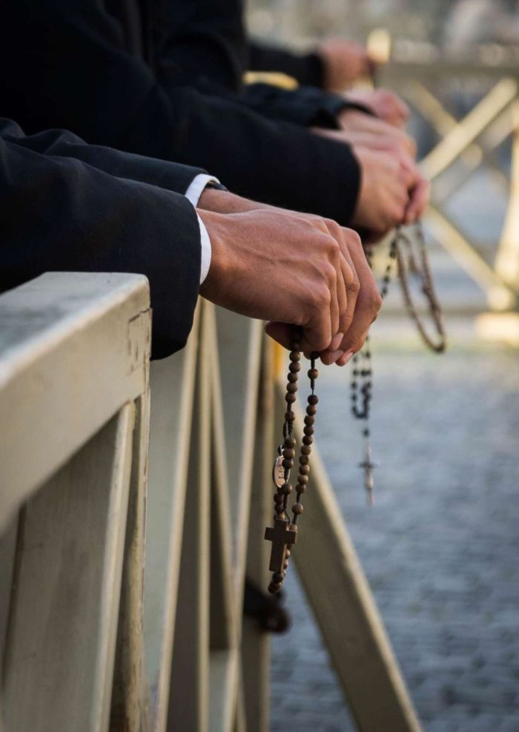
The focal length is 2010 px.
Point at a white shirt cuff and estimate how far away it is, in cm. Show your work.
Position in the image: (204, 250)
Opposite edges: (197, 213), (201, 283)
Size in pixels = sqrt((201 - 197)^2 + (283 - 213)^2) = 70 px
Real size: about 5.1 cm
Depth = focal length * real size / size in pixels = 2010 * 5.1 / 70 = 146.4 cm
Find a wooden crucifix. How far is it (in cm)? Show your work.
Position in the image: (280, 541)
Opposite edges: (274, 571), (284, 519)
Size in pixels = sqrt((284 - 274)^2 + (571 - 519)^2) = 53 px
Real size: about 4.1 cm
Depth = focal length * real size / size in pixels = 2010 * 4.1 / 53 = 155.5 cm
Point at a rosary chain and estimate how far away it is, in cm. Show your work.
Position in the image: (291, 454)
Opposite edges: (278, 590), (298, 341)
Size in pixels = sqrt((298 - 278)^2 + (590 - 341)^2) = 250 px
Real size: about 19.7 cm
Depth = focal length * real size / size in pixels = 2010 * 19.7 / 250 = 158.4 cm
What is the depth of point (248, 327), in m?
2.214
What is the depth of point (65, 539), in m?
1.272
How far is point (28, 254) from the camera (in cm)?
142.6
